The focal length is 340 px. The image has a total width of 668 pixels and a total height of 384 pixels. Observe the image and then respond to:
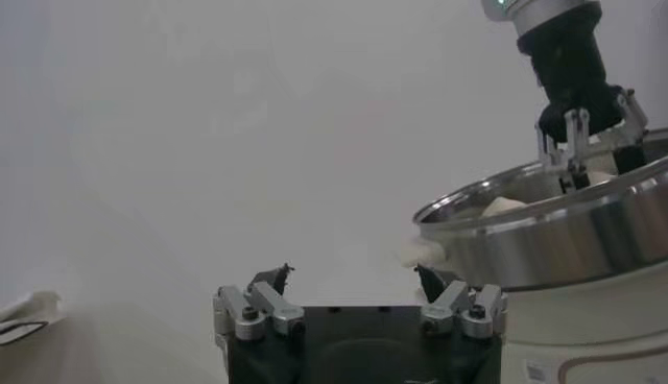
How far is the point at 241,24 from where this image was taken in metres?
0.673

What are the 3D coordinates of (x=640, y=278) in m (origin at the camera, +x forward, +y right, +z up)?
(0.266, 0.238, -0.066)

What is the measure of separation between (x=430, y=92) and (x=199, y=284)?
23.95 inches

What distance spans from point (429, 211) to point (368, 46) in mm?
402

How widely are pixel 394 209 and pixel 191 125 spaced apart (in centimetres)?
43.4

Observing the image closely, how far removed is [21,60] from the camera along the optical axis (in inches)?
24.29

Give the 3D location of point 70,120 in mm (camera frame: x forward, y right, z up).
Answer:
(631, -493, 135)

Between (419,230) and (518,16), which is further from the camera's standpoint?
(419,230)

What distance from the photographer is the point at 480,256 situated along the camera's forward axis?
32.4 centimetres

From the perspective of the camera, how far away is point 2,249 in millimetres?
618

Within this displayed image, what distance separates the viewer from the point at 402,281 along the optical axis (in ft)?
2.342

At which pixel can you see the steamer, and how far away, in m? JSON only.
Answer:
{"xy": [543, 225], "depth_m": 0.285}

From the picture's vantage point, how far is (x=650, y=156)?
1.275 feet

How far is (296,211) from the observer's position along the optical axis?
0.687m

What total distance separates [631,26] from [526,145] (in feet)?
1.240

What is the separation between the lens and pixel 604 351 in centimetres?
28.3

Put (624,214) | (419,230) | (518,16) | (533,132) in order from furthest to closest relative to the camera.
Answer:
(533,132)
(419,230)
(518,16)
(624,214)

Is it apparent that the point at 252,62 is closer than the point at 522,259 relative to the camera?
No
